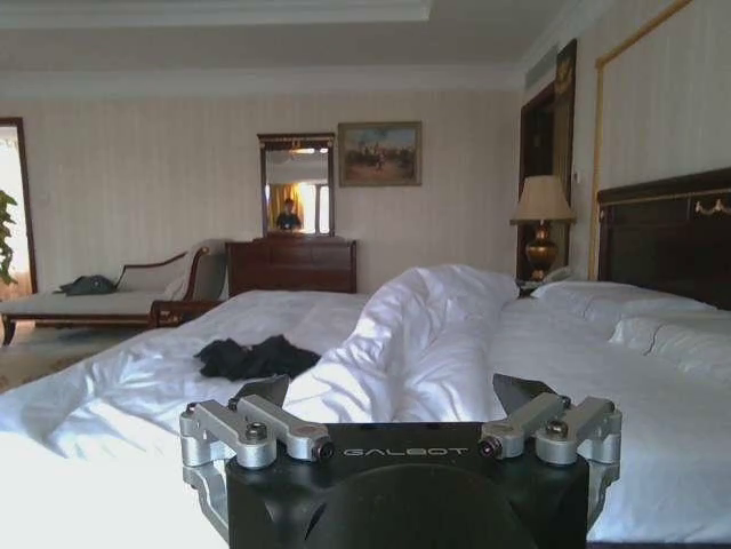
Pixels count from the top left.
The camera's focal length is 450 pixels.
| depth to the spot at (364, 149) | 425 cm. |
| camera-to-spot at (177, 85) distance | 424 cm. |
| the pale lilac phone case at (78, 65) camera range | Not in the image. |
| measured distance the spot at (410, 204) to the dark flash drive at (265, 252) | Dark flash drive not visible. |
| direct distance the clothes at (254, 358)–the spot at (555, 352) | 95 cm. |
